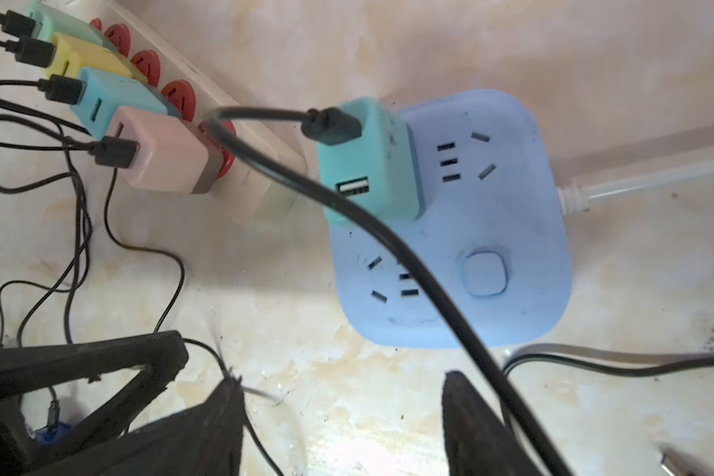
To switch this shot from landscape to portrait, suppose you rotate it a quarter turn to the right, clockwise. Would the plug at (177, 163) then sit above or below the teal adapter at (369, 165)?
Answer:
Above.
If a fog effect that thickens with distance were added to this image, which of the teal adapter at (369, 165) or the plug at (177, 163) would stay more clearly visible?
Answer:
The teal adapter.
Held up as a printed transparency and seen from its reverse side, which side of the blue power strip at (489, 238) would the teal adapter at (369, 165) be on, left or right?
Answer:
Right.
To list the blue power strip at (489, 238) after the plug at (177, 163) when naming things across the image from one edge to the other, which edge, left or right, do you begin at?
Answer:
Left.
Suppose the wrist-camera picture is spun 180 degrees. Of the teal adapter at (369, 165) or the blue power strip at (489, 238), which ends up closer to the image's top?
Answer:
The blue power strip.
If the teal adapter at (369, 165) and the plug at (177, 163) were towed in a line straight toward the camera, would the teal adapter at (369, 165) be in front?
Answer:
Yes.
